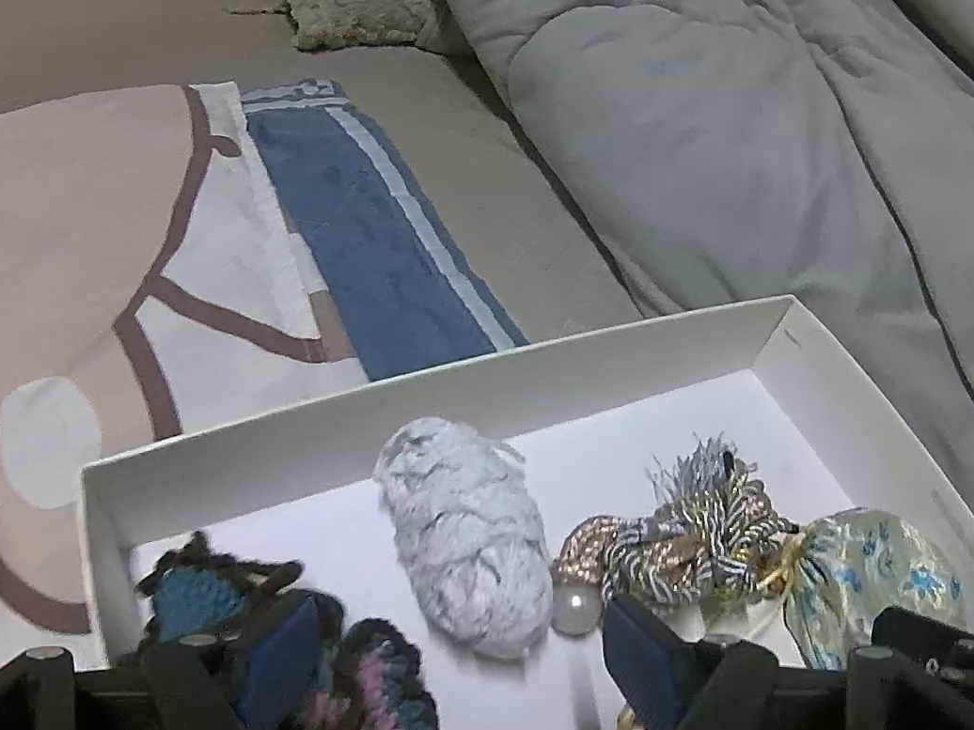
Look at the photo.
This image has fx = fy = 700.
[request] Would moving the blue floral pouch leftward in the camera view bring it horizontally closer to the grey yarn skein?
[reply] yes
[request] With columns numbered from the right edge, is the column shift that would bring the blue floral pouch to the centre positive or negative?
[reply] positive
